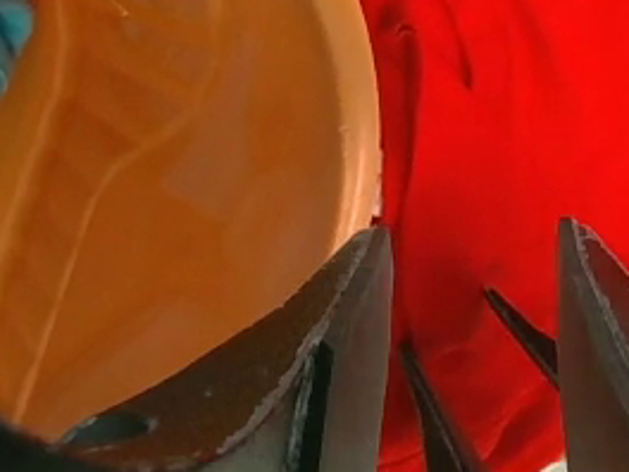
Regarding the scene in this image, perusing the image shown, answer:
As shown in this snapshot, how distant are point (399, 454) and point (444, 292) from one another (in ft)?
0.232

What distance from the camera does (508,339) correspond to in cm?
43.3

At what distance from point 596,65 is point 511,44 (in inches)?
2.11

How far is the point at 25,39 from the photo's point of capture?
10.75 inches

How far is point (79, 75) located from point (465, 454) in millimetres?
190

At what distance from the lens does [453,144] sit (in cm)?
38.8

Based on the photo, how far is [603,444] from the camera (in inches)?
3.47

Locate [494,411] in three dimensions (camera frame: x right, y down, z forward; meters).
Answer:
(0.084, 0.081, 0.438)

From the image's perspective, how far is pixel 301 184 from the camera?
18.2 cm

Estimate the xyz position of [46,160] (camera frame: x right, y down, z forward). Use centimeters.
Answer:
(-7.8, -2.3, 29.2)

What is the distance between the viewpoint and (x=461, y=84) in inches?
14.94

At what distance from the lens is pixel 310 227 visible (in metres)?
0.180

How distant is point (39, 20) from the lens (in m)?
0.277

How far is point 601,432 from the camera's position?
9.0cm

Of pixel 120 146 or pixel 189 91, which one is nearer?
pixel 189 91

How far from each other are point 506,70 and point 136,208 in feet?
0.653

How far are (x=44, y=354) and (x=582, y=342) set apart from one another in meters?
0.210

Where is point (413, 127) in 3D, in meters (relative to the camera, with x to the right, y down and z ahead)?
(0.039, -0.042, 0.363)

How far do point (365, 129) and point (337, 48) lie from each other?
16 mm
